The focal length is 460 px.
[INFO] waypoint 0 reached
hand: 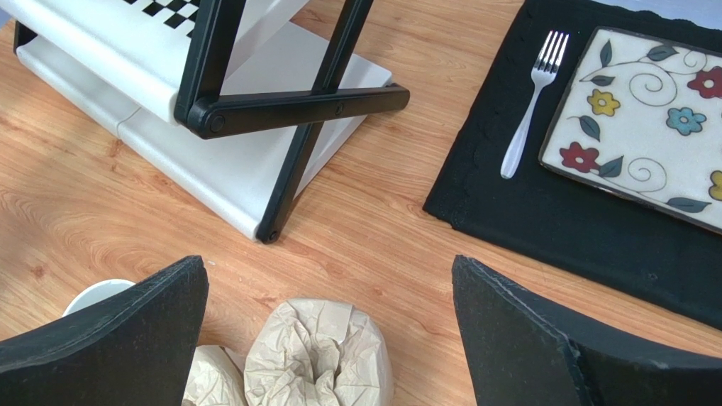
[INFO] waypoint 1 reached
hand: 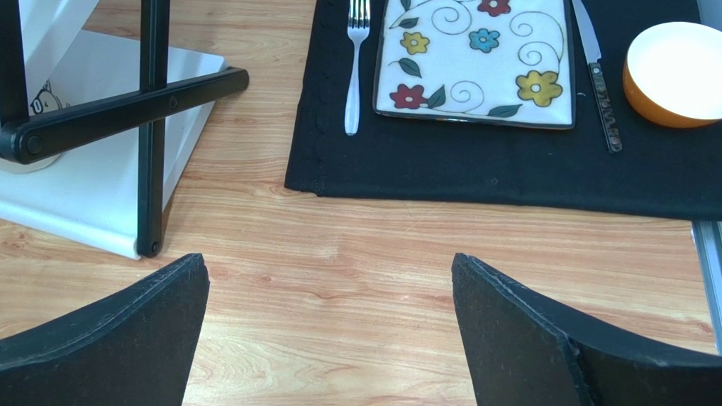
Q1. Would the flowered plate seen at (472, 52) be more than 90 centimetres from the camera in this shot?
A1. no

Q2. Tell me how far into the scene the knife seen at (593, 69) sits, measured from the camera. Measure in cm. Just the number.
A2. 52.8

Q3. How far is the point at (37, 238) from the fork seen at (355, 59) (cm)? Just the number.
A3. 40.5

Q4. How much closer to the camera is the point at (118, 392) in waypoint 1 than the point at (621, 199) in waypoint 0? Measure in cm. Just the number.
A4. 37.9

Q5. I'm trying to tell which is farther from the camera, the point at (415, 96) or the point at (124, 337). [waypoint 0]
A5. point at (415, 96)

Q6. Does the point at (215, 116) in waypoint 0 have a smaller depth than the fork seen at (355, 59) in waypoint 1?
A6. yes

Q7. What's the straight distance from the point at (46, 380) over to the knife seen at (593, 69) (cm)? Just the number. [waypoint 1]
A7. 58.2

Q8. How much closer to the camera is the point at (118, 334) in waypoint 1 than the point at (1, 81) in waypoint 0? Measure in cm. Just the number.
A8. 52.1

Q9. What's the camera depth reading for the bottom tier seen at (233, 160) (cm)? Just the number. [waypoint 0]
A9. 49.4

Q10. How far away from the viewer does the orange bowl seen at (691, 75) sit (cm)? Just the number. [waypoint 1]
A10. 48.2

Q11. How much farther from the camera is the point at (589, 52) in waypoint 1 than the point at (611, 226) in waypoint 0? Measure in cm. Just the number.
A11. 8.7

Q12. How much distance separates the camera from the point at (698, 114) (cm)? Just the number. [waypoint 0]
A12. 50.0

